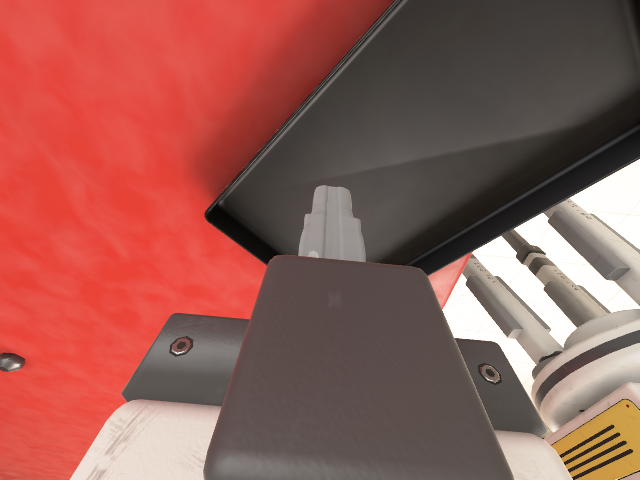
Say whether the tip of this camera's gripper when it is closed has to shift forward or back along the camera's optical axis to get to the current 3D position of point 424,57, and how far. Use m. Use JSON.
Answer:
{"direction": "forward", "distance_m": 0.043}

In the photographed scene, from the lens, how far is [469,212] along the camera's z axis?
285 millimetres

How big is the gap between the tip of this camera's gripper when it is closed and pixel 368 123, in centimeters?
11.3

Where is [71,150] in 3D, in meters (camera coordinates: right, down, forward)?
(-0.252, -0.091, 0.268)

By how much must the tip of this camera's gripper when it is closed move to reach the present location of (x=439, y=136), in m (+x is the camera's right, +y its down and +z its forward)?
(0.102, -0.069, 0.076)

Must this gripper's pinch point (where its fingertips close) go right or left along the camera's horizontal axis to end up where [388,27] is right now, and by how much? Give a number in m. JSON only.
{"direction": "right", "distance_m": 0.045}

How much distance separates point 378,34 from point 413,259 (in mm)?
229

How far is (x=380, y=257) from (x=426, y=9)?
0.759ft

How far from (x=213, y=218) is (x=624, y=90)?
378 mm

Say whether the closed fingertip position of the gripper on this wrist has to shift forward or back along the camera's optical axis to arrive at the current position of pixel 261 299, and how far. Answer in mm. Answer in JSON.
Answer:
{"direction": "back", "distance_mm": 125}

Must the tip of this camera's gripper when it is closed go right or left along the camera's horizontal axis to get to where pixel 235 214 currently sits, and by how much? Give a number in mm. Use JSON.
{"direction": "left", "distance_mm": 103}

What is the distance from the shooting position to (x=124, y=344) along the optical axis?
0.462 m

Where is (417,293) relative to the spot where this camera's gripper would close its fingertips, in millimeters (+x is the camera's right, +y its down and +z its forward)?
(9, 35, -121)

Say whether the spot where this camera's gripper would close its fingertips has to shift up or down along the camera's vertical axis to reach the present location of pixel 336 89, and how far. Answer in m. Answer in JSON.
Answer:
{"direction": "up", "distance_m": 0.102}

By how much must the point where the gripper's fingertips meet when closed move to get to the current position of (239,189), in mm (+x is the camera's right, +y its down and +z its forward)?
(-93, -28, 115)

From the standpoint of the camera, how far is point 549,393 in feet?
1.331

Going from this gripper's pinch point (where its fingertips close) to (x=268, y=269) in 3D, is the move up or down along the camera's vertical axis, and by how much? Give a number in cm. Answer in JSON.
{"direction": "down", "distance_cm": 3.1}

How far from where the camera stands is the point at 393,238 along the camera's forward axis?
12.12 inches

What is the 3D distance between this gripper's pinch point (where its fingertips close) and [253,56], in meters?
0.147

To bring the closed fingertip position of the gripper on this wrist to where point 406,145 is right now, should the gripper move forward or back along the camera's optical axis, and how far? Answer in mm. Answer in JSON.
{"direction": "forward", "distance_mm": 81}
